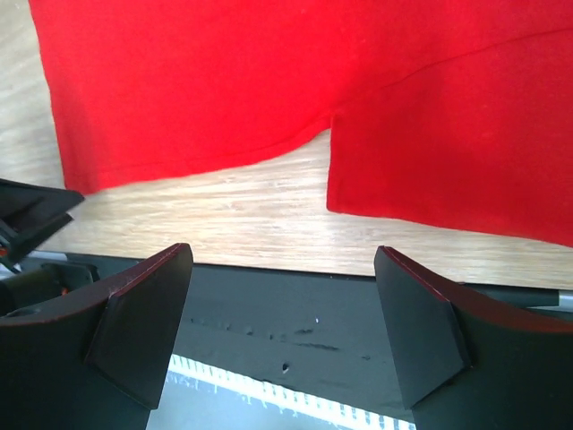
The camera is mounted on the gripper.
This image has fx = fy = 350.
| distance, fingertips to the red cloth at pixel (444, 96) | 13.2 centimetres. |
